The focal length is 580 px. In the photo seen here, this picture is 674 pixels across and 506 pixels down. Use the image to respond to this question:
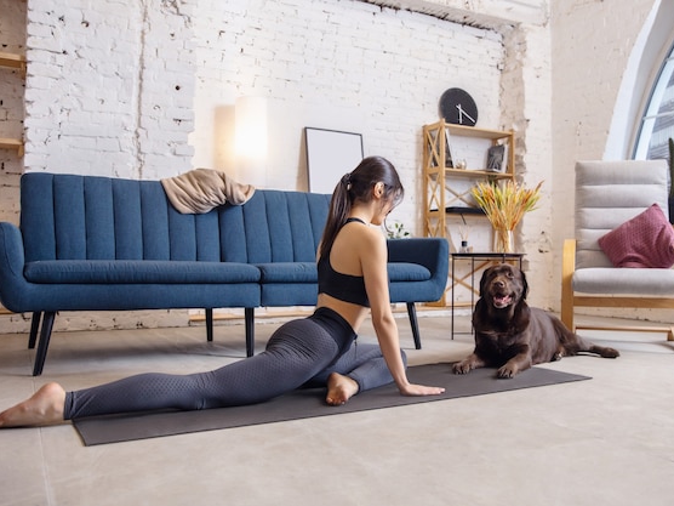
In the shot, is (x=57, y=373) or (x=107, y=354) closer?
(x=57, y=373)

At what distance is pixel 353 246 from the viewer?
184 cm

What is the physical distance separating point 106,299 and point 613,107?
190 inches

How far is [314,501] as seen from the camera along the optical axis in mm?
1085

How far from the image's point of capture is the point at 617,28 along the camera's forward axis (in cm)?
542

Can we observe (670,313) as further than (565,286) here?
Yes

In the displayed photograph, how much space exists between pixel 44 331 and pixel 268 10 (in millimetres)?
3667

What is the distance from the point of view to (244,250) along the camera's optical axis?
140 inches

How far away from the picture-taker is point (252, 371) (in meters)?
1.75

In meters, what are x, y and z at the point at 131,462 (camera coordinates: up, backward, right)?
(-0.47, -1.31, -0.46)

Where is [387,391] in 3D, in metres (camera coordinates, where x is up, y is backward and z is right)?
(-0.49, -2.06, 0.18)

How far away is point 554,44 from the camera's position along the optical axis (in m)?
6.09

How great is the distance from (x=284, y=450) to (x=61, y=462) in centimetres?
50

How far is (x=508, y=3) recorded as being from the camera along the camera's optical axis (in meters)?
5.86

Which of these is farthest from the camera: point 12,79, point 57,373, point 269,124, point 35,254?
point 269,124

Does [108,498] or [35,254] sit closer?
[108,498]

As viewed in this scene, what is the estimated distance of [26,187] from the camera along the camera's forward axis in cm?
309

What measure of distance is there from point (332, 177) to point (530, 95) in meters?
2.39

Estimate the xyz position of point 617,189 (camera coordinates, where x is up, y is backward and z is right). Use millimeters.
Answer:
(420, -3835, 1871)

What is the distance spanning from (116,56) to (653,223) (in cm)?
378

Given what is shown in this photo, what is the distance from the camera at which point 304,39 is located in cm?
525

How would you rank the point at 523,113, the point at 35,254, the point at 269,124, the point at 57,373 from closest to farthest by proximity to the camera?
1. the point at 57,373
2. the point at 35,254
3. the point at 269,124
4. the point at 523,113

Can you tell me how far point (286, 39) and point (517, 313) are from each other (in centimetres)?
363
